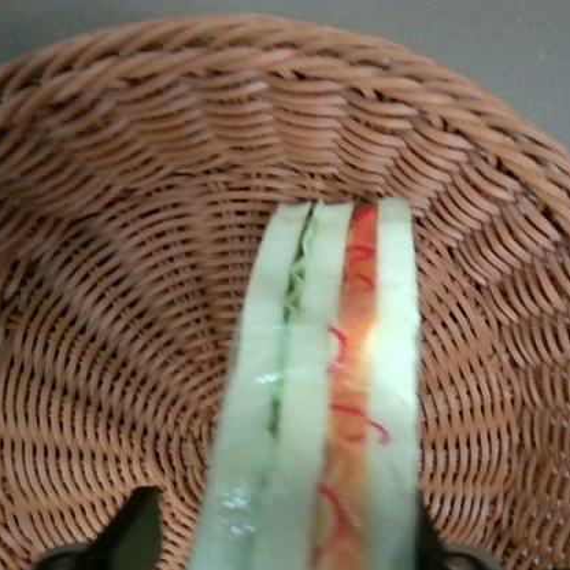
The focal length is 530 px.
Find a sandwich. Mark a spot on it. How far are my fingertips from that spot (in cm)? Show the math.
Where the fingertips would meet: at (280, 506), depth ≈ 16.3 cm
Sandwich: at (317, 452), depth ≈ 13.2 cm
Forward = object depth − fingertip depth = 13.2 − 16.3 = -3.1 cm
Right of the fingertips ≈ 1.1 cm
Down from the fingertips ≈ -2.3 cm
Total distance = √(forward² + right² + down²) = √((-3.1)² + 1.1² + (-2.3)²) = 4.0 cm
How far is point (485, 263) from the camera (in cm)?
19.6
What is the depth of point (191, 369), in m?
0.21
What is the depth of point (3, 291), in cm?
20.0
